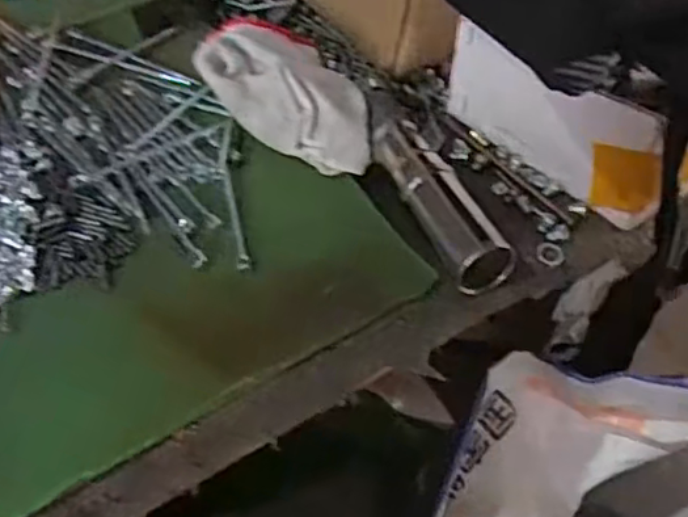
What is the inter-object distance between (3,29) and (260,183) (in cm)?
18.7

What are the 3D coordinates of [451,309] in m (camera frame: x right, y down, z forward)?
(0.048, 0.023, 0.341)

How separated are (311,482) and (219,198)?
0.345 m

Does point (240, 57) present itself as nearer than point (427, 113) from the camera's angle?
Yes

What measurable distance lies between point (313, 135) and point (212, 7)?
13.2cm

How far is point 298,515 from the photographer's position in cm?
63.1

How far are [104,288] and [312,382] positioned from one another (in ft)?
0.324

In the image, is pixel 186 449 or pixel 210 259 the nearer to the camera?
pixel 186 449

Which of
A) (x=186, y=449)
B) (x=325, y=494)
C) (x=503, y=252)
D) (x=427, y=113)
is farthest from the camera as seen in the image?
(x=325, y=494)

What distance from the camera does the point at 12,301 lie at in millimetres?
327

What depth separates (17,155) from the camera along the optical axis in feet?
1.238

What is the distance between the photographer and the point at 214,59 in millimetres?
373

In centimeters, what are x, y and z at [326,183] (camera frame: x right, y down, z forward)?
(-0.8, -3.6, 37.1)

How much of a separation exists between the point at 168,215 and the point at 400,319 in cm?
11.7

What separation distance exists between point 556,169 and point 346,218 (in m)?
0.108

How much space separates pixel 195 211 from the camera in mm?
360

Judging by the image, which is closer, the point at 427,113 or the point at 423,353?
the point at 423,353

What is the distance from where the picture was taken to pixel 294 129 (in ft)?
1.203

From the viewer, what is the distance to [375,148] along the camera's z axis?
0.376 m

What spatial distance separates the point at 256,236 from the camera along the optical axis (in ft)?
1.161

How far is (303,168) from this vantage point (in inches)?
14.86

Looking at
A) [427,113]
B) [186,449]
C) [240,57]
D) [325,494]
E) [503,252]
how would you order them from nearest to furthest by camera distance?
[186,449], [503,252], [240,57], [427,113], [325,494]

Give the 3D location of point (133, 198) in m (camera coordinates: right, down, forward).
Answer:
(-0.098, -0.028, 0.364)
